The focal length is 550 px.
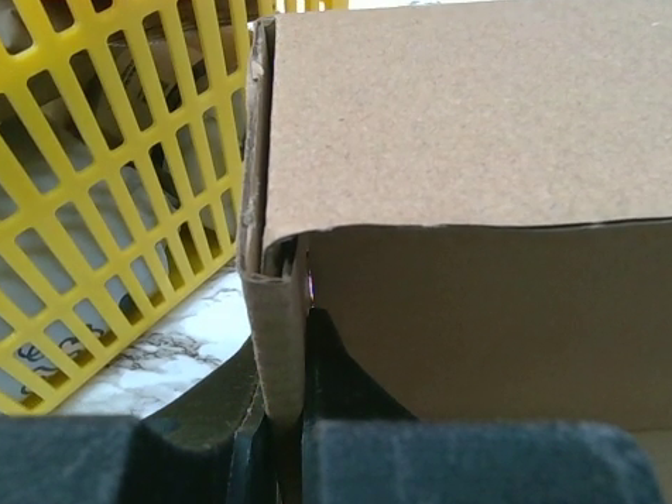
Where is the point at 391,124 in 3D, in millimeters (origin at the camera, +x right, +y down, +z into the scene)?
(8, -18, 80)

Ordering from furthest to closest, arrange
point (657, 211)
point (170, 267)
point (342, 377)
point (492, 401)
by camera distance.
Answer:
point (170, 267)
point (492, 401)
point (342, 377)
point (657, 211)

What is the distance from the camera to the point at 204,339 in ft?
0.957

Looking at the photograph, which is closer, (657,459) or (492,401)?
(492,401)

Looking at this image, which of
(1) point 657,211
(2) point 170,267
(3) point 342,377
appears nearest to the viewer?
(1) point 657,211

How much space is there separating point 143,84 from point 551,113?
0.164 meters

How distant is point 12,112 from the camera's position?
7.17 inches

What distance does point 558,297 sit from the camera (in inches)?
6.22

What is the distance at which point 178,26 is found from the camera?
20.0cm

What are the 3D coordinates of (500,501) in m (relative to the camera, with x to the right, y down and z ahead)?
(0.009, 0.014, 0.031)

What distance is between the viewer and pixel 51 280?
0.722 feet

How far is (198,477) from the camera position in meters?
0.045

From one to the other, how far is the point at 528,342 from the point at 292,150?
122 millimetres

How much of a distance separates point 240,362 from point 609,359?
132mm

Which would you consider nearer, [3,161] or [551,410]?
[3,161]

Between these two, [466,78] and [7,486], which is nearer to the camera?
[7,486]

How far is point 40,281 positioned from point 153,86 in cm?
8.8

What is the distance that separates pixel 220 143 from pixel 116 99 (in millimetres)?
64

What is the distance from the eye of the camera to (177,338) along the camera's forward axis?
29.3cm

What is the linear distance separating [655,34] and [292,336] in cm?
7.8

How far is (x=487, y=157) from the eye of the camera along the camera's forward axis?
7.6 centimetres

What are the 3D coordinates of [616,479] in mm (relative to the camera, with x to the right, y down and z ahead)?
(16, 13, 32)

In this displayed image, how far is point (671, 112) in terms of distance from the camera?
8.1cm
